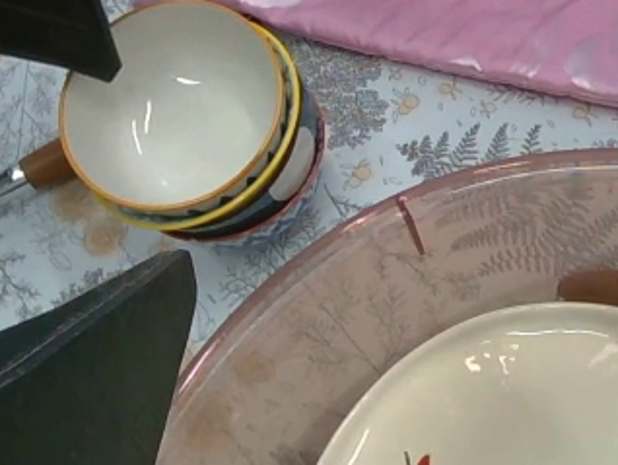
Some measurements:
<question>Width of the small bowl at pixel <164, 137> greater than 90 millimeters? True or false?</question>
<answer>true</answer>
